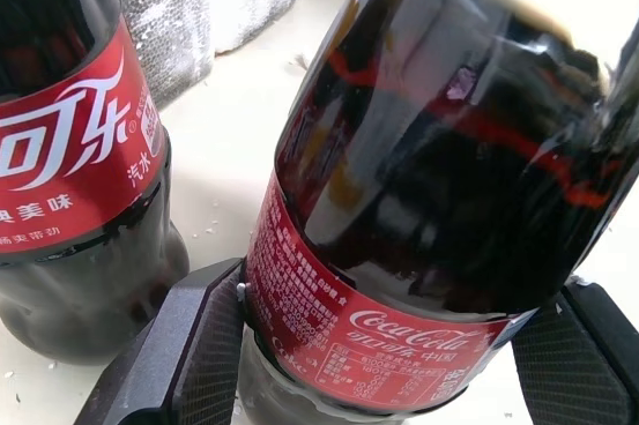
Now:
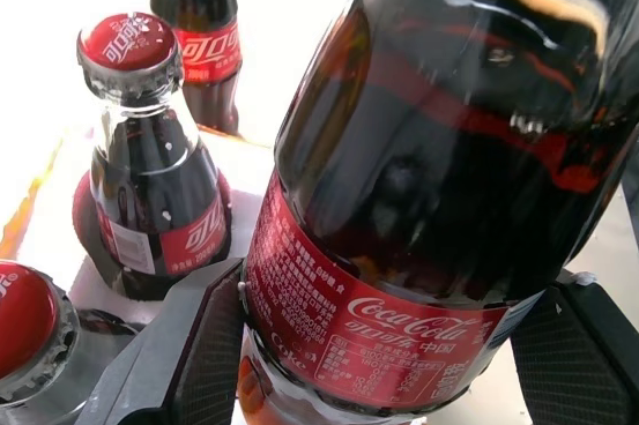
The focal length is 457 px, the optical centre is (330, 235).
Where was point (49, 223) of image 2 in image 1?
out of view
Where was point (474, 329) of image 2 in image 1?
on the gripper
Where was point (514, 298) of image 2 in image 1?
on the gripper
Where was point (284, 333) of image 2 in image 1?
on the gripper
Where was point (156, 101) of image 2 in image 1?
out of view
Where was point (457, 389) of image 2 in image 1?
on the gripper
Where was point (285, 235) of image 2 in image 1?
moved
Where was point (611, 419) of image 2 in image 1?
on the gripper
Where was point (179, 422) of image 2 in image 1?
on the gripper
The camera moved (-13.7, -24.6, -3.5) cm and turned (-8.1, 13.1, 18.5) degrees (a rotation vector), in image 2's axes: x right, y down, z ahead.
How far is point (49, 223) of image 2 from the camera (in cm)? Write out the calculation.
Same point in image 1: out of view, so can't triangulate
Depth by eye ~ 18.5 cm
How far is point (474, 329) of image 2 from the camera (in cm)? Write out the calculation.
Same point in image 1: it moves with the camera, so can't triangulate
Depth by eye ~ 6.7 cm
